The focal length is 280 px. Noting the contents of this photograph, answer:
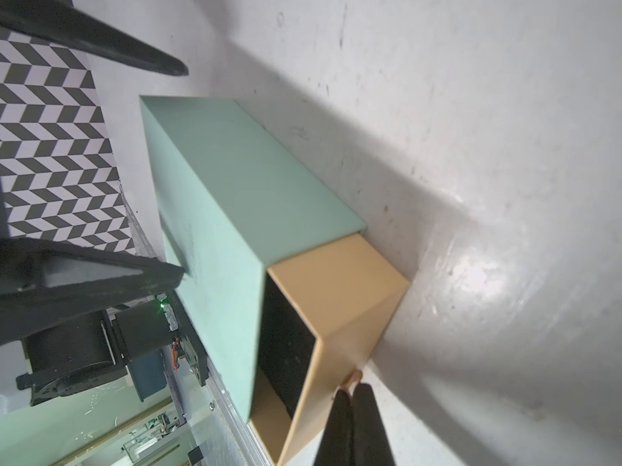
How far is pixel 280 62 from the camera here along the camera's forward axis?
94mm

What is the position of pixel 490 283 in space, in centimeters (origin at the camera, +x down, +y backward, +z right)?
(1.1, -6.1, 4.0)

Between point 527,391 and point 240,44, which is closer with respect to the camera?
point 527,391

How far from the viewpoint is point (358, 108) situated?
7.5 centimetres

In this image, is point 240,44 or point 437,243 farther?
point 240,44

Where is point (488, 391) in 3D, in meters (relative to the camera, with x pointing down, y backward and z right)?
(0.038, -0.069, 0.045)

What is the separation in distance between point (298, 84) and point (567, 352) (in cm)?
9.3

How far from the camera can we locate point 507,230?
0.055 m

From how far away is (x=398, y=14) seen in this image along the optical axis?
0.061 m

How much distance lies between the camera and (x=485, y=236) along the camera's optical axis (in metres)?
0.059

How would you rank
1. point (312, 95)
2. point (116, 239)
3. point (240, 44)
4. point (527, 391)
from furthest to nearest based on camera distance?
point (116, 239)
point (240, 44)
point (312, 95)
point (527, 391)

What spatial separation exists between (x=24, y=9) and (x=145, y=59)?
0.101 feet

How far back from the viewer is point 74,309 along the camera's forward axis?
10.9 centimetres

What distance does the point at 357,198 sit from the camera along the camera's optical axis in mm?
84

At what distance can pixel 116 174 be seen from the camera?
0.534 m

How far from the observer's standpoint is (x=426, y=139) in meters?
0.063

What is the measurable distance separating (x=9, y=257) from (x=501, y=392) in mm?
175

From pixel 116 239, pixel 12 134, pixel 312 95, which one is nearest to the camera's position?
pixel 312 95

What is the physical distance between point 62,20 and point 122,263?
80 millimetres

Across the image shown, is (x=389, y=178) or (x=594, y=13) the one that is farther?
(x=389, y=178)

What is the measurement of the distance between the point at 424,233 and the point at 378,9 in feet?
0.163

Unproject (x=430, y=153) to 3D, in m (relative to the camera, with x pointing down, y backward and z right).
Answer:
(-0.017, -0.063, 0.027)
